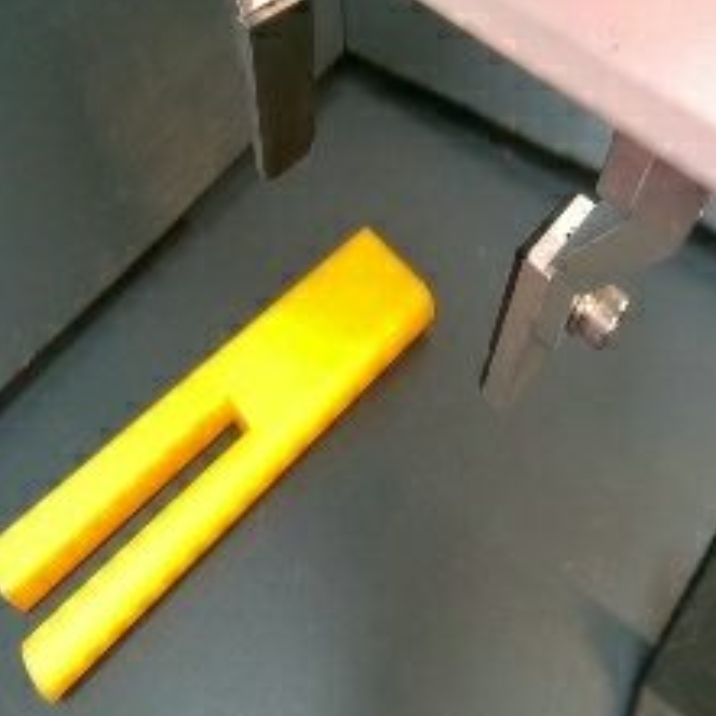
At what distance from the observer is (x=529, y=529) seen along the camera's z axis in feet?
0.54

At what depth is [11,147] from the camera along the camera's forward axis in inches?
7.04

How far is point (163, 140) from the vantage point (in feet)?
0.70

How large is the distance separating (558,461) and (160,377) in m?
0.14

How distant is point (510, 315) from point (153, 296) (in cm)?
14.8

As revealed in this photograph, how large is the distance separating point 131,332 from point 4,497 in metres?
0.06

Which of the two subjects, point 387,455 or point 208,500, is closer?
point 208,500

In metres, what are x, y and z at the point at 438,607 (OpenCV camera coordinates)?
(0.024, 0.056, 0.152)

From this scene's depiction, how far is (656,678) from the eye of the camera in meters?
0.14

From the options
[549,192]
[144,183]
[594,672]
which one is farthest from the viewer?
[549,192]

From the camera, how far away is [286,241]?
221 millimetres

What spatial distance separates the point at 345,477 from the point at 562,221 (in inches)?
3.68

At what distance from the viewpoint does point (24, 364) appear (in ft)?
0.59

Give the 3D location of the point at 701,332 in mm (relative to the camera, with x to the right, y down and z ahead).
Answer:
(136, -8, 201)

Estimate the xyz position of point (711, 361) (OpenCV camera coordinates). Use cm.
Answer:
(13.5, 0.1, 19.4)

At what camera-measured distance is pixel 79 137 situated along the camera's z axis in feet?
0.63

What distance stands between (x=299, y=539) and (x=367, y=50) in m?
0.20

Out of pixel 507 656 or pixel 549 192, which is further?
pixel 549 192

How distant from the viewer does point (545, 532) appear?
0.16 meters

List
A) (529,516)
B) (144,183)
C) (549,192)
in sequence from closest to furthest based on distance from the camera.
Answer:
(529,516) → (144,183) → (549,192)

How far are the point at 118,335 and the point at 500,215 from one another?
6.59 inches

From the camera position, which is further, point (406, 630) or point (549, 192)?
point (549, 192)

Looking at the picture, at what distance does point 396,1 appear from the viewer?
263 mm
